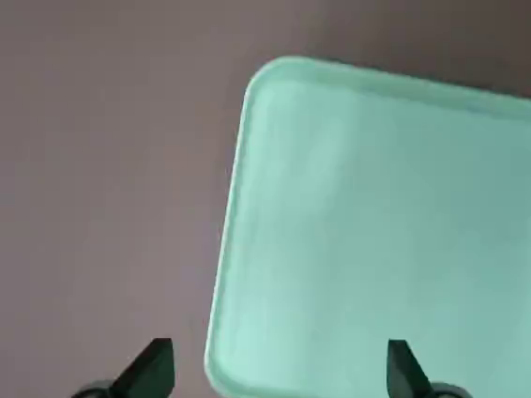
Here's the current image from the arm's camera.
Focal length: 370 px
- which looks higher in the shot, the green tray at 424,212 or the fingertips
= the green tray at 424,212
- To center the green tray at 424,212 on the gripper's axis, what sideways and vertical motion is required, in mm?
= 99 to the right / 46 up
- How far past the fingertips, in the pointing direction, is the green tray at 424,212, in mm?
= 128
